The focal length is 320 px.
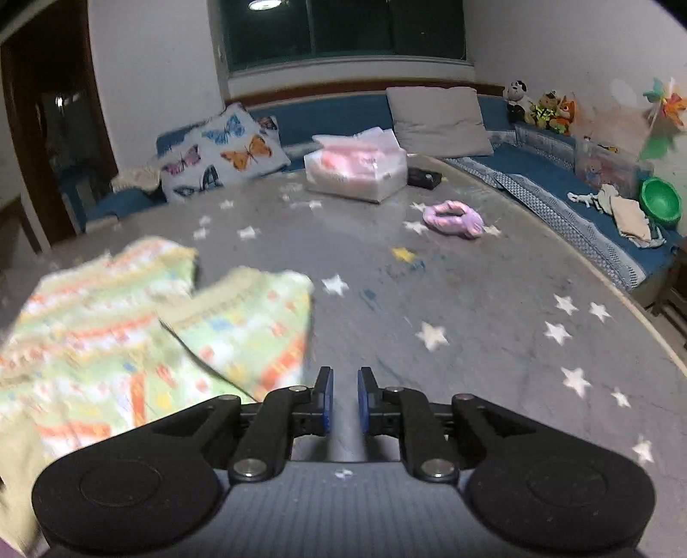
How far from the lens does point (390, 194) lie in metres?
0.40

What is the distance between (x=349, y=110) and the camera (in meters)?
1.58

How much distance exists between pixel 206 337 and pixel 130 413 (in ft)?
0.26

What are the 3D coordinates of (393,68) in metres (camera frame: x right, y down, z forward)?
(0.379, -1.742, 1.934)

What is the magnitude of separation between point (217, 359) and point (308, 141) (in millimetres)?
1712

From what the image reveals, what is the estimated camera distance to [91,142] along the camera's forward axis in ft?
8.39

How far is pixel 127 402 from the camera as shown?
0.572 ft

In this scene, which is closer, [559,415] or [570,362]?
[559,415]

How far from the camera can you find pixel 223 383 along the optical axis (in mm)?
192

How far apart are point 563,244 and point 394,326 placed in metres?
0.23

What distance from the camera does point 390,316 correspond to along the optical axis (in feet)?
0.76

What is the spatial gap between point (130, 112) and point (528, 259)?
2134mm

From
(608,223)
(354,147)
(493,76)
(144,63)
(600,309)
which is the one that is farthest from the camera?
(493,76)

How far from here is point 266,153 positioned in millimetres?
1384

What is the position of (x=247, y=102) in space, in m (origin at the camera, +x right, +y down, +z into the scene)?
(-0.604, -1.241, 1.682)

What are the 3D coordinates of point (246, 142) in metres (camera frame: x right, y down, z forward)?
(-0.466, -0.747, 1.353)

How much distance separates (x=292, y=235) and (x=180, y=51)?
72.84 inches

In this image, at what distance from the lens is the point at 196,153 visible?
4.268 ft

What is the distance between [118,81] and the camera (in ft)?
3.98

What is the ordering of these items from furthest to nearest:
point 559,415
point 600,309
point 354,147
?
point 354,147, point 600,309, point 559,415

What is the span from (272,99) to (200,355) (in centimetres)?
202.8

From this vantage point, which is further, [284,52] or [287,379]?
[284,52]

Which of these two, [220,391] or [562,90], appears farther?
[562,90]
